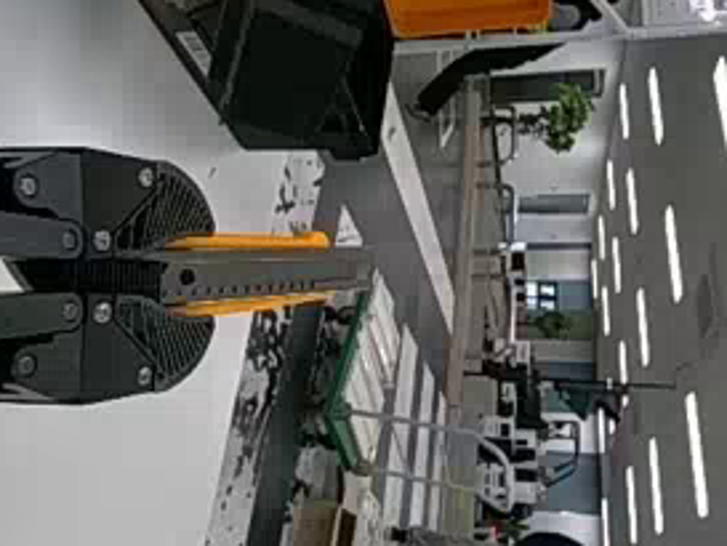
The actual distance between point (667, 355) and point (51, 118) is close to 26.6 ft.
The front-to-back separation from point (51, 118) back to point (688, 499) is 18.9 ft.
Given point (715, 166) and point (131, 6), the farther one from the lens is point (715, 166).
